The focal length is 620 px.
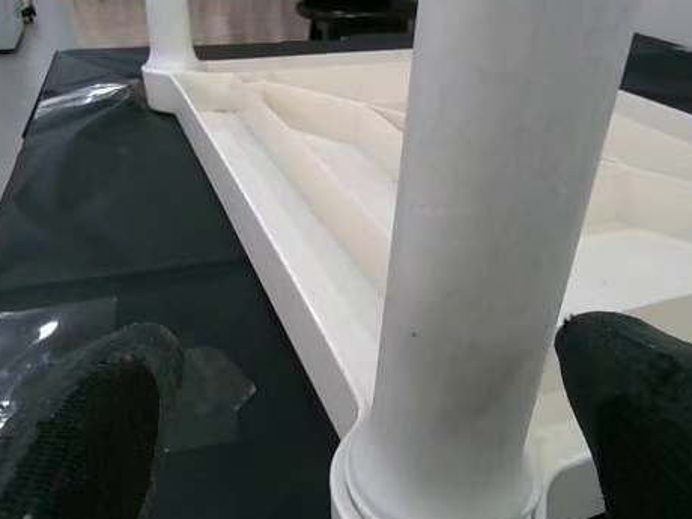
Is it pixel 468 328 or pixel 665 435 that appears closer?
pixel 665 435

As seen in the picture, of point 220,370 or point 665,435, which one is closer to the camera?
point 665,435

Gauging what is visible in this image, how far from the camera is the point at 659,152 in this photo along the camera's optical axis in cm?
38.1

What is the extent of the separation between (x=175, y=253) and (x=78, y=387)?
26.1 centimetres

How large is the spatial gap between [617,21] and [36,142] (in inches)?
18.56

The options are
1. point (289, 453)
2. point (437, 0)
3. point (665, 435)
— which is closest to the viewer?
point (665, 435)

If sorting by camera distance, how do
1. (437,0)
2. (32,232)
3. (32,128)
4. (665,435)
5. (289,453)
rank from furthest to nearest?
(32,128), (32,232), (289,453), (437,0), (665,435)

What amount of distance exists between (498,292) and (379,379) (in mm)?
41

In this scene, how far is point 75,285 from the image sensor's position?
0.299 meters

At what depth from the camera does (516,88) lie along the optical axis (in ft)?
0.314

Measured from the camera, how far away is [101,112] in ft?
1.735

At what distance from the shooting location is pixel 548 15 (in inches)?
3.61

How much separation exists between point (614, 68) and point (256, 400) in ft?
0.559

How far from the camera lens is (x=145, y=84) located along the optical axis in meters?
0.536

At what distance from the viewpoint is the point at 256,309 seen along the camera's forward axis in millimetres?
280

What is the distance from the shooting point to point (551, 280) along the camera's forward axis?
108mm

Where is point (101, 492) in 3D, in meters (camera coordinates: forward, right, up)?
(0.068, -0.028, -0.027)

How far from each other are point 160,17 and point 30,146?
15.1 centimetres

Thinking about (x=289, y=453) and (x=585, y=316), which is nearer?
(x=585, y=316)

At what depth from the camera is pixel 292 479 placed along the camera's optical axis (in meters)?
0.195

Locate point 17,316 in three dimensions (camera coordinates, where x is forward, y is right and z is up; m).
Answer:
(0.275, -0.150, -0.026)

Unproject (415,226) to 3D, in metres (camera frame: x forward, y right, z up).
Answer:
(0.110, 0.012, 0.006)
